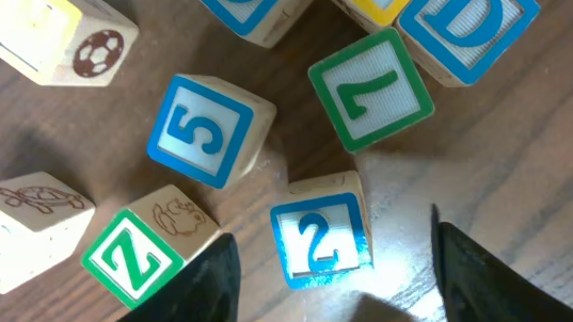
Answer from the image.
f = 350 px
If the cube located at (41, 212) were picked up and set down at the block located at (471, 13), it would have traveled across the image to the right.
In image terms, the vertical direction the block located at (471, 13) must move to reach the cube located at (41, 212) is down.
